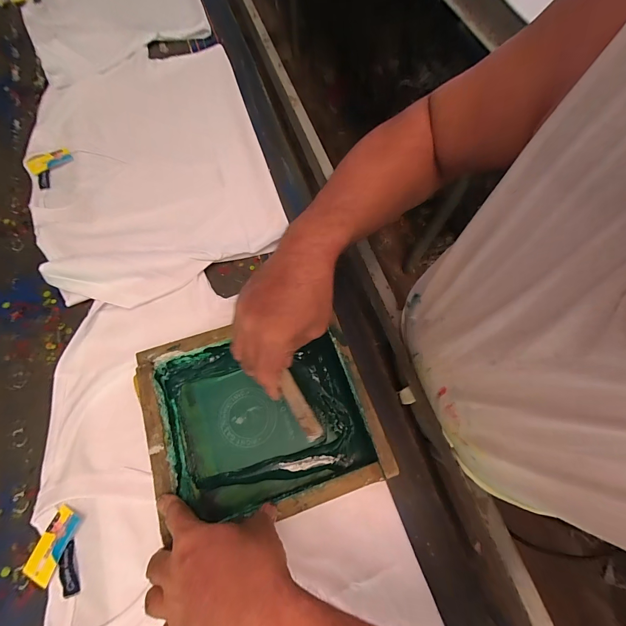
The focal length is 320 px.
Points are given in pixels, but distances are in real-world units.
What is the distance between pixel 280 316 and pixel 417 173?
20.7 cm

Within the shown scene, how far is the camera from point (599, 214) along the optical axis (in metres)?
0.198

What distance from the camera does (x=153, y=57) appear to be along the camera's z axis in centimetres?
71.3

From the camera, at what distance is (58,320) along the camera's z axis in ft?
1.530

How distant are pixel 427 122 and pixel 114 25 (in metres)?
0.814

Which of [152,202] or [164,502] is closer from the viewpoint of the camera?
[164,502]

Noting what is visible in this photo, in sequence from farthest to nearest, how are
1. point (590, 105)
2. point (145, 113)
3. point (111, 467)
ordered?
point (145, 113) > point (111, 467) > point (590, 105)

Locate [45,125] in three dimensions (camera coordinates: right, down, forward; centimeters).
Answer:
(-51.2, -35.9, 61.8)

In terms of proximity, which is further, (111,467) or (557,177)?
(111,467)

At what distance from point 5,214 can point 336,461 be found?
665 millimetres

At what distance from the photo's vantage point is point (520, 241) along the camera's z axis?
250mm

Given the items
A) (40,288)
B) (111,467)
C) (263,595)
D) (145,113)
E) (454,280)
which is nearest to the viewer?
(263,595)

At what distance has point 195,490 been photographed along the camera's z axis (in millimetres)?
383

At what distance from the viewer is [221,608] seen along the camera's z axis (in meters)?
0.225

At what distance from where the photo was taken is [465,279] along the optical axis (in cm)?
31.0

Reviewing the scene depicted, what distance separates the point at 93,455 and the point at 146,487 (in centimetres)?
7.6

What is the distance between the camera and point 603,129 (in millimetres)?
195

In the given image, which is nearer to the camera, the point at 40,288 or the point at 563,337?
the point at 563,337

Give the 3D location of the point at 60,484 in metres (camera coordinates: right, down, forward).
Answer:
(-0.295, 0.200, 0.377)

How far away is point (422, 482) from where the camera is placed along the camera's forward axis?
1.327 feet

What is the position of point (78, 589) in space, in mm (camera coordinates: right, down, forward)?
(-255, 300, 351)

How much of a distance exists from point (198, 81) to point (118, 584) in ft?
2.797

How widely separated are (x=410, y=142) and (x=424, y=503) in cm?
41.3
